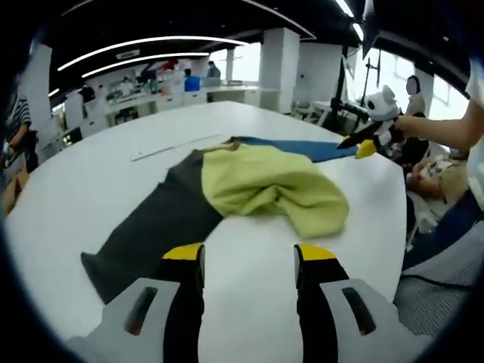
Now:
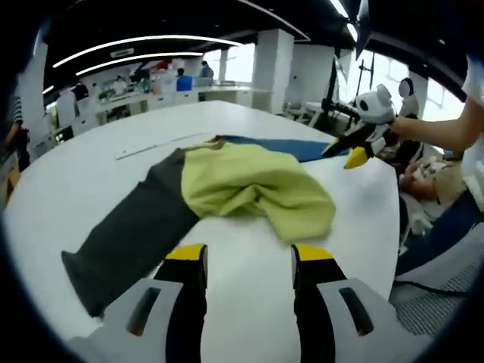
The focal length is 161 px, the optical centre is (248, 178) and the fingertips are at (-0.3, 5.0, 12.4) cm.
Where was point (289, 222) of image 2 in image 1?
[307, 220]
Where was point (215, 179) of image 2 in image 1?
[238, 180]
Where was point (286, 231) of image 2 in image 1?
[304, 229]
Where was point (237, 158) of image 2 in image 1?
[259, 160]
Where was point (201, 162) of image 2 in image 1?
[222, 163]
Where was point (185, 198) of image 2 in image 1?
[208, 198]
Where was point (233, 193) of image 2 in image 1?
[254, 193]
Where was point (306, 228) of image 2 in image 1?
[322, 225]
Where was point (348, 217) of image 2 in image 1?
[360, 215]
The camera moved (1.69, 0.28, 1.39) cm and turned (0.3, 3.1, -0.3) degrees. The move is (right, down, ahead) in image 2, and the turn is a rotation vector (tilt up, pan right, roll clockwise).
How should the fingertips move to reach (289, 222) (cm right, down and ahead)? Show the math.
Same point in image 1: (307, 220)
Lens distortion: small
With the camera's turn undone = (307, 220) rotated by (-0.3, -3.1, 0.3) degrees = (297, 220)
Shift in x = 297 - 289 = 8 px, too small to triangulate
Depth ~ 19.0 cm
Right of the camera ~ 5.1 cm
Down from the camera ~ 5.5 cm
From the fingertips = (right, down, depth) - fingertips = (5.1, 5.5, 19.0) - (-0.3, 5.0, 12.4) = (5.4, 0.5, 6.6) cm
Would the fingertips close on that exact spot? no
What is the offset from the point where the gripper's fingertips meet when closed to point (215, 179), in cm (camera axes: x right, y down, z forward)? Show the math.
Same point in image 1: (238, 180)
Lens distortion: small
With the camera's turn undone = (238, 180) rotated by (-0.3, -3.1, 0.3) degrees = (229, 181)
Shift in x = 229 - 215 = 14 px
Pixels from centre = 229 - 248 = -19 px
Depth = (focal length * move right - pixels from centre * move ahead) / shift = (161 * 1.69 - (-19) * 1.39) / 14 = (272.09 - (-26.41)) / 14 = 298.5 / 14 = 21.3 cm
Right of the camera = (x - centre x) * depth / focal length = (215 - 248) * 21.3 / 161 = -4.4 cm
Down from the camera = (y - centre y) * depth / focal length = (179 - 178) * 21.3 / 161 = 0.1 cm
From the fingertips = (right, down, depth) - fingertips = (-4.4, 0.1, 21.3) - (-0.3, 5.0, 12.4) = (-4.1, -4.9, 8.9) cm
Would the fingertips close on that exact spot? no
